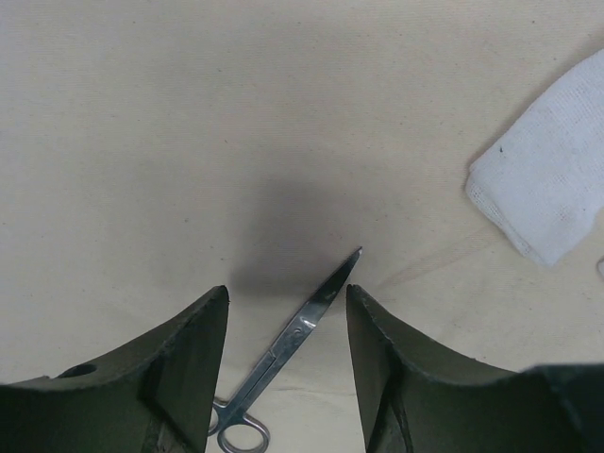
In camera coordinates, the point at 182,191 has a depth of 5.7 inches.
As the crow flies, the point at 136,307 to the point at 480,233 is 6.0 inches.
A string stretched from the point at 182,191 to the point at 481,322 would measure 5.3 inches.
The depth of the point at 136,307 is 6.6 inches.
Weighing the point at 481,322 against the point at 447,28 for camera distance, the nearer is the point at 447,28.
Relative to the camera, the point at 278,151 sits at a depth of 5.4 inches.
